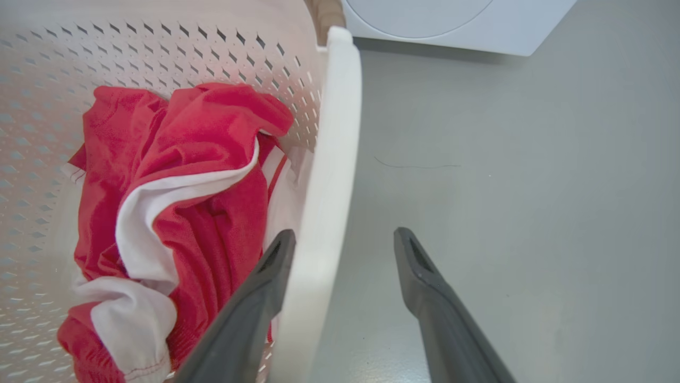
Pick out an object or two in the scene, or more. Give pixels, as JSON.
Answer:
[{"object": "white loop handle", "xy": [331, 160]}]

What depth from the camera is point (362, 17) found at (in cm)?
17.4
